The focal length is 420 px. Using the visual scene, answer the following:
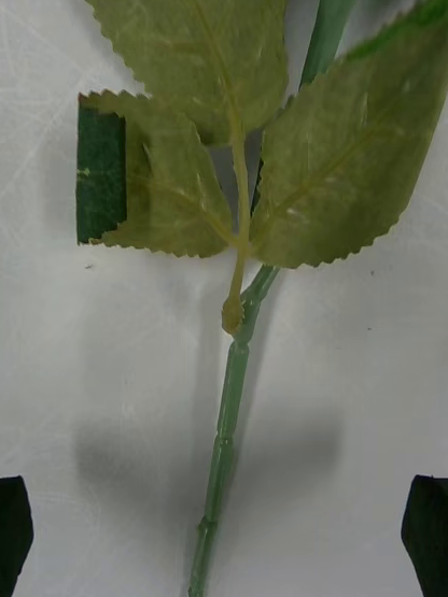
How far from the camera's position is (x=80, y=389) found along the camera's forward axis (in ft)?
0.410

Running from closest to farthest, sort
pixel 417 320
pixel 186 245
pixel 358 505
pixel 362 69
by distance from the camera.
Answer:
pixel 362 69 < pixel 186 245 < pixel 417 320 < pixel 358 505

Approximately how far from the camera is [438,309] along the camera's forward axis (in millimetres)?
119

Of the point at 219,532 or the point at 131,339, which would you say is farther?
the point at 219,532

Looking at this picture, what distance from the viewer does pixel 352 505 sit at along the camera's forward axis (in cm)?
14.0

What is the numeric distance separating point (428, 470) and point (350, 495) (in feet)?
0.085

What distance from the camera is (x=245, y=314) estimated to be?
115 millimetres

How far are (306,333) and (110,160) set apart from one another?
7.2cm

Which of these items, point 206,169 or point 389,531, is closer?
point 206,169

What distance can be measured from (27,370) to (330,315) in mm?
88

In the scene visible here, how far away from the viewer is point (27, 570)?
147 mm

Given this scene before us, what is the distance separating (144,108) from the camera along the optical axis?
0.077 m

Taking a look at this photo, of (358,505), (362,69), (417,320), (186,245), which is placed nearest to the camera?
(362,69)

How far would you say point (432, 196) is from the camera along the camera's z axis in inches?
4.30

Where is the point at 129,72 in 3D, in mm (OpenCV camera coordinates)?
(-23, -54, 98)

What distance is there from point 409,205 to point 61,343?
0.102m

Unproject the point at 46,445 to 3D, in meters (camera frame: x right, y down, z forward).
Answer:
(-0.055, 0.046, 0.131)

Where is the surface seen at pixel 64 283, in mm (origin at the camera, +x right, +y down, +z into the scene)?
(-44, -4, 115)

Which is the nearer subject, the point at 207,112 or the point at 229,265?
the point at 207,112

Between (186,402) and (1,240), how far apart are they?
69 millimetres

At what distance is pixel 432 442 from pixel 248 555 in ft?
0.237

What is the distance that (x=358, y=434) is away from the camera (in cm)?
13.2

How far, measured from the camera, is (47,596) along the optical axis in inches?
5.92
